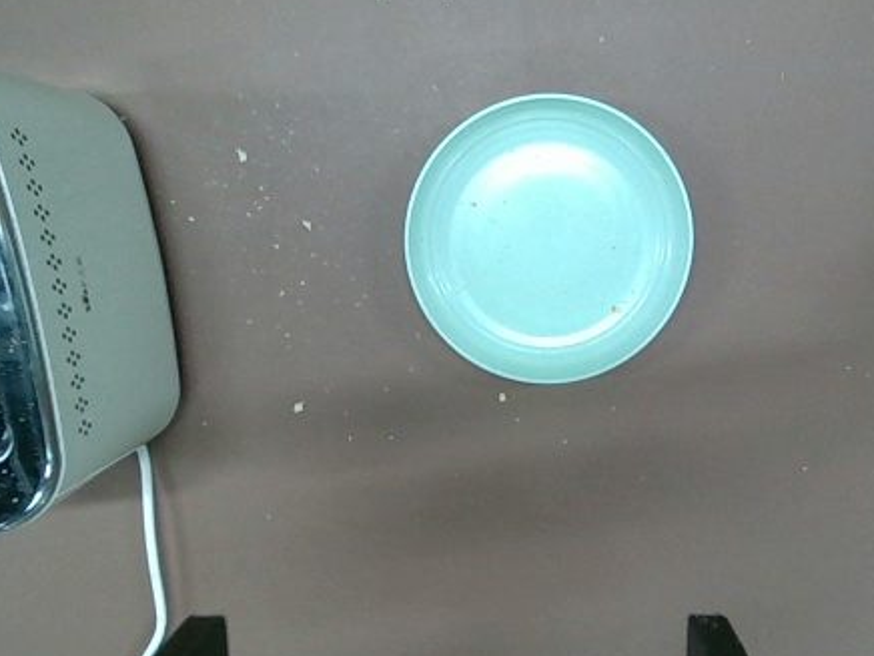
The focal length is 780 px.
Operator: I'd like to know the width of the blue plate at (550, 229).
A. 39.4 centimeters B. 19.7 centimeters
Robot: B
